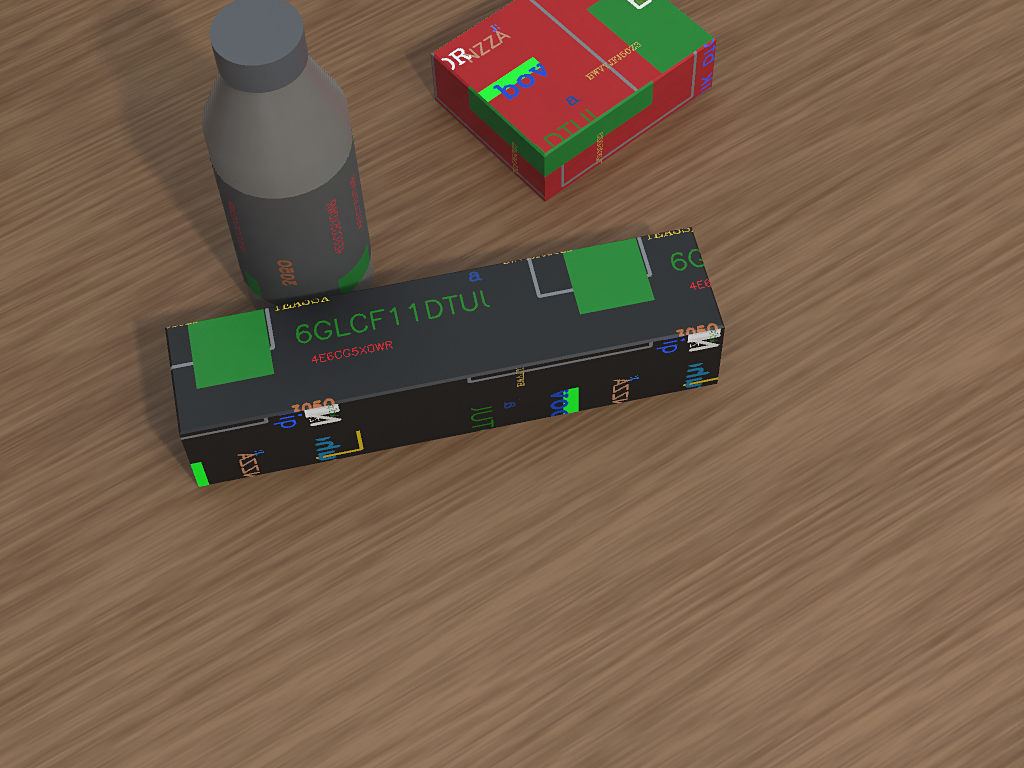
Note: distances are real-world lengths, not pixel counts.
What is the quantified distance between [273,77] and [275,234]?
0.071 metres

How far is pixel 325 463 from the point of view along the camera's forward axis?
0.646 m

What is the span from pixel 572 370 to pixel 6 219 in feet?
0.796

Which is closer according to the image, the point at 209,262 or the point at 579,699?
the point at 579,699

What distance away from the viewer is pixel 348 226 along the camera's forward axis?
63.8 cm

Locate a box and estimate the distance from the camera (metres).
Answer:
(444, 356), 0.622 metres

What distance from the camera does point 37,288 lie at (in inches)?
27.17

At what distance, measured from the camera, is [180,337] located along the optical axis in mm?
629

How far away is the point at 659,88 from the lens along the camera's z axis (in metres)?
0.704

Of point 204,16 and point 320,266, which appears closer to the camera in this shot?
point 320,266

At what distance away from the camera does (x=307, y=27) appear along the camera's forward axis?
756 millimetres

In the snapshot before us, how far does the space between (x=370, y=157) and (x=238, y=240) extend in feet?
0.315

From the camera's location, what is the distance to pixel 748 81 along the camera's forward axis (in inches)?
28.90

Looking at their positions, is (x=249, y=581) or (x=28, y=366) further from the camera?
(x=28, y=366)

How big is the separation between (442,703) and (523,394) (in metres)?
0.113

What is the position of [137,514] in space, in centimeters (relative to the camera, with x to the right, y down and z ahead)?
(-13.3, 4.7, 63.7)

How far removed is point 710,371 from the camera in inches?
25.57

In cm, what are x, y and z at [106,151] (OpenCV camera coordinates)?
(-16.4, -9.4, 72.4)
